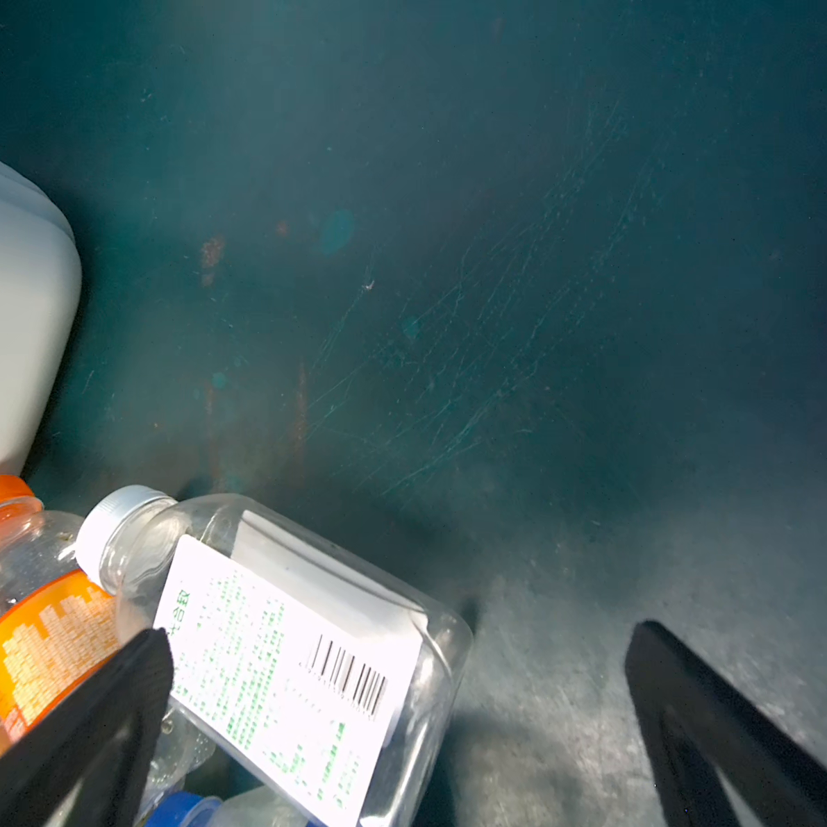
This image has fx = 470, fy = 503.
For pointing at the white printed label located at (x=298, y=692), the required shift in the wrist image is down.
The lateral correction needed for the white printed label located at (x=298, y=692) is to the left.
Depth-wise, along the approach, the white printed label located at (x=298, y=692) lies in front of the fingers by 1.2 inches.
